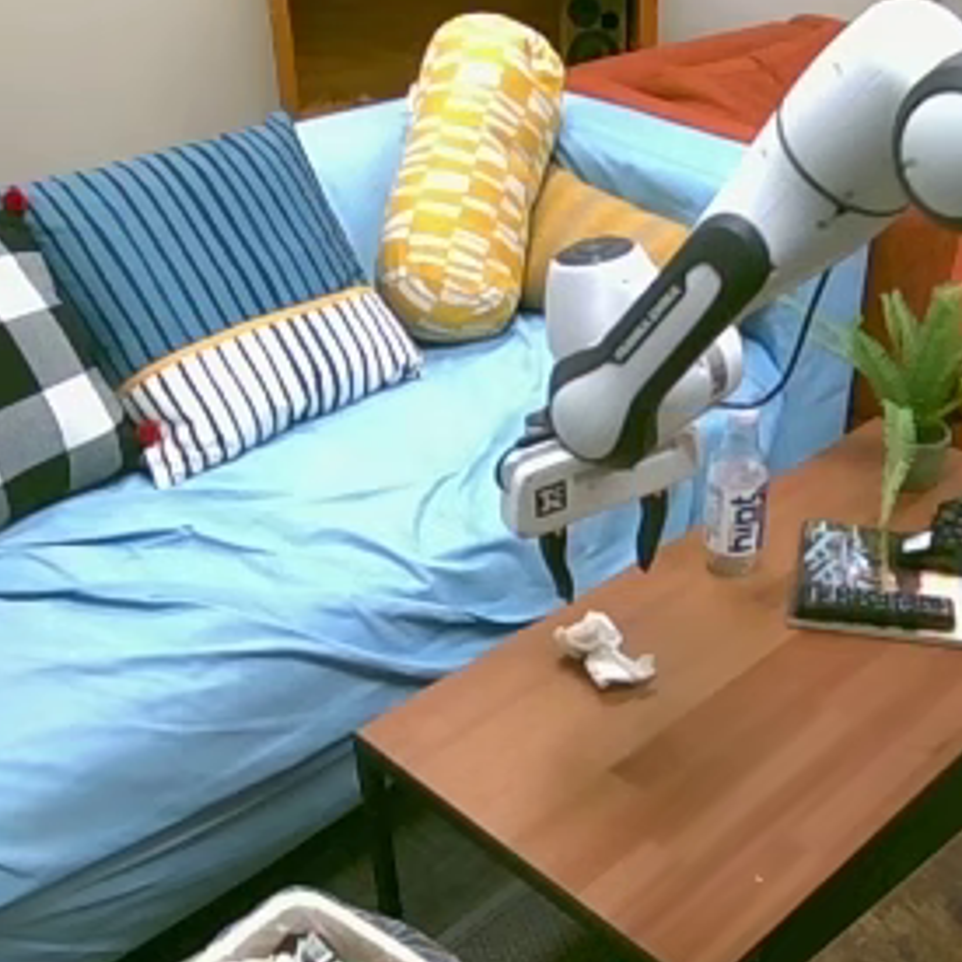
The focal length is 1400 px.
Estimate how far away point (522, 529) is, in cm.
124.4
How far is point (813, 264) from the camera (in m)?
0.95
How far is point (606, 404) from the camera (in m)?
1.05
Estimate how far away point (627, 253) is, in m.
1.14
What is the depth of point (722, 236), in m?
0.94
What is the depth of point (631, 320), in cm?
100.7
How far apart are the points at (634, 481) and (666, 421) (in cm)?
20.5
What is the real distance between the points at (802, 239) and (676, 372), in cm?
13.5
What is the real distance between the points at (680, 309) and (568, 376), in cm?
12.1
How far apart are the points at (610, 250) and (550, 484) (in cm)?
21.7
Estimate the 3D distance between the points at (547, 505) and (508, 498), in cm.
3.6
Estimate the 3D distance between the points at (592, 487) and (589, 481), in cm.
0.9
